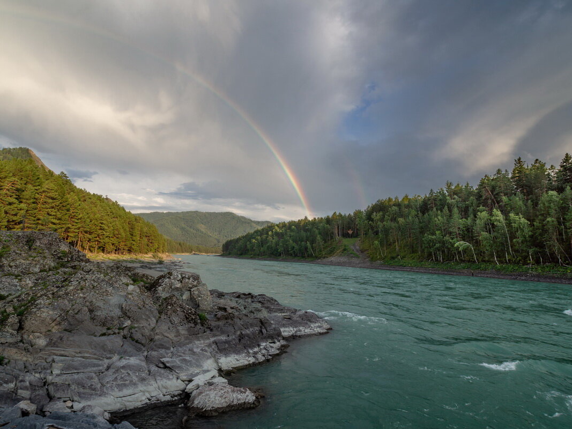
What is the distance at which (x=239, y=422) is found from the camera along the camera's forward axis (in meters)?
9.11

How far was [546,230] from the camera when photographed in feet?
192

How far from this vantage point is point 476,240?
76707mm

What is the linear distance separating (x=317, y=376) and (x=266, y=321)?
5527 mm

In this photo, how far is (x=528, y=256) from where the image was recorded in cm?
6092

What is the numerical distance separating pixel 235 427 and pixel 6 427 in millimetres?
6050

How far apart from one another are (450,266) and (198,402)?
83.1 m

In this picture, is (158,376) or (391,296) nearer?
(158,376)

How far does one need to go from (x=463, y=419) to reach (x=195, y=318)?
13.4 m

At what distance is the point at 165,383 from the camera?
10698 millimetres

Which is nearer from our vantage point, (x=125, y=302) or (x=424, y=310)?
(x=125, y=302)

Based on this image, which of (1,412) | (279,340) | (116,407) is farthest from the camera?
(279,340)

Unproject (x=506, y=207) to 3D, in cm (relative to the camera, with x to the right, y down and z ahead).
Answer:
(6747, -195, 7756)

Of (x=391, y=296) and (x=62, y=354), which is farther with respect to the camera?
(x=391, y=296)

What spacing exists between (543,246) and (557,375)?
66231mm

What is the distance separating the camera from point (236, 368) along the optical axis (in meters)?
13.5

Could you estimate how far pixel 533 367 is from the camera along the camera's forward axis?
13.8 meters

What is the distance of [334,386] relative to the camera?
11872 mm

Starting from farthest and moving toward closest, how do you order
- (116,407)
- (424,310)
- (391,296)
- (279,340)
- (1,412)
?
1. (391,296)
2. (424,310)
3. (279,340)
4. (116,407)
5. (1,412)

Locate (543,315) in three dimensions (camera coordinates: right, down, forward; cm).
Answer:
(2524, 986, 2483)

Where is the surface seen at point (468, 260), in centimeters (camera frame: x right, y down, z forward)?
(5352, 1365, 7434)

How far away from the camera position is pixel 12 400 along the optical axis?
763 cm

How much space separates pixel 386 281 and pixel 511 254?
38.9m
